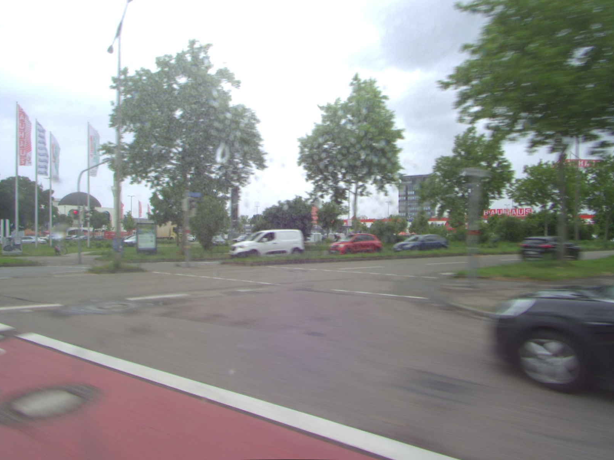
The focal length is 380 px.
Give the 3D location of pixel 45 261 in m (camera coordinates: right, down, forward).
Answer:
(-15.79, 1.81, 21.89)

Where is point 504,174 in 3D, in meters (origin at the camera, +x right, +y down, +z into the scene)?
(19.19, -5.21, 37.82)

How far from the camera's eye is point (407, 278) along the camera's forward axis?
14069 mm

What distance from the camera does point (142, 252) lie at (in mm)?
26153

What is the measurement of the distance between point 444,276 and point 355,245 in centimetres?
988

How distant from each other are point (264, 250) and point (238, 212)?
22.3 feet

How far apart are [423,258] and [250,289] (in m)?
15.1

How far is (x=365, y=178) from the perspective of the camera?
32.9 m

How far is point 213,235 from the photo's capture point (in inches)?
1373

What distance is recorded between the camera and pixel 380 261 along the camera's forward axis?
21.1 metres

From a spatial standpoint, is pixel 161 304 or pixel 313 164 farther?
pixel 313 164

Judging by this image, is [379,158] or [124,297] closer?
[124,297]

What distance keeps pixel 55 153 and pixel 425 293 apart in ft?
138

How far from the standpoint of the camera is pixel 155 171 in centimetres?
2794

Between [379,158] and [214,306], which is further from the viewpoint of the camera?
[379,158]

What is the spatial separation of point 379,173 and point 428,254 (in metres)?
9.80

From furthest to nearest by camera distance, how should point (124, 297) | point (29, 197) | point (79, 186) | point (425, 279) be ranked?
point (29, 197) → point (79, 186) → point (425, 279) → point (124, 297)

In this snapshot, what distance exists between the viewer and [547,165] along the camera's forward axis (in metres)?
48.4

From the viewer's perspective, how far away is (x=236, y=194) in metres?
27.7

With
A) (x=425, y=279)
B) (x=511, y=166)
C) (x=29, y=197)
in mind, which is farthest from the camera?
(x=29, y=197)

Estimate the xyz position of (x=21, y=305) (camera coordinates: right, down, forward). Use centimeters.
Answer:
(-628, 160, 794)

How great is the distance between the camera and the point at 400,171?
3490cm

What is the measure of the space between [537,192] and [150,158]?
1756 inches
